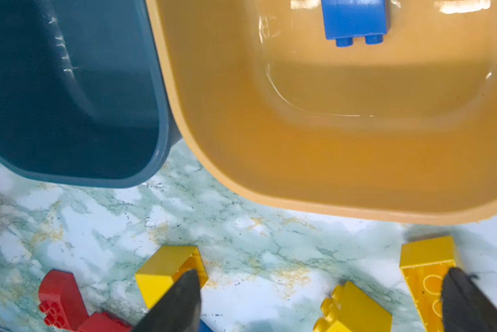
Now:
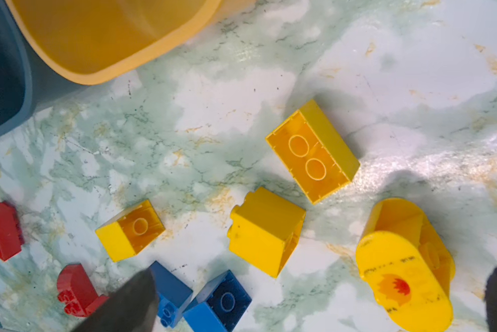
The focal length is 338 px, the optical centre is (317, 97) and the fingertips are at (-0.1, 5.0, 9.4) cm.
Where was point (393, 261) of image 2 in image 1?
out of view
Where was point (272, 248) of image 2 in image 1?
out of view
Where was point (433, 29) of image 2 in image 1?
out of view
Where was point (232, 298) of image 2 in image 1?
out of view
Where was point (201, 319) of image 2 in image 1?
out of view
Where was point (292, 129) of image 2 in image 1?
[434, 271]
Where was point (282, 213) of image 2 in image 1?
[375, 318]
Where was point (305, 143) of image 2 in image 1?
[439, 283]
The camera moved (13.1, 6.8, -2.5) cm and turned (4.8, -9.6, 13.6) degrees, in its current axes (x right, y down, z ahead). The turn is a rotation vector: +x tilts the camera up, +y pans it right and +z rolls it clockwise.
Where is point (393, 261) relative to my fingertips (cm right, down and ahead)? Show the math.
Match in image 1: out of view, so can't triangulate
Estimated depth: about 18.0 cm
Right of the camera: about 4.0 cm
Down from the camera: about 8.2 cm
Offset = (right, down, depth) - fingertips = (4.0, 8.2, 18.0) - (-0.1, 5.0, 9.4) = (4.1, 3.2, 8.6) cm
Between the fingers? no
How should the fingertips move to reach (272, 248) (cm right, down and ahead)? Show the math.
Match in image 1: out of view, so can't triangulate
Estimated depth: about 21.2 cm
Right of the camera: about -2.8 cm
Down from the camera: about 8.9 cm
Offset = (right, down, depth) - fingertips = (-2.8, 8.9, 21.2) - (-0.1, 5.0, 9.4) = (-2.7, 3.9, 11.8) cm
Between the fingers? no
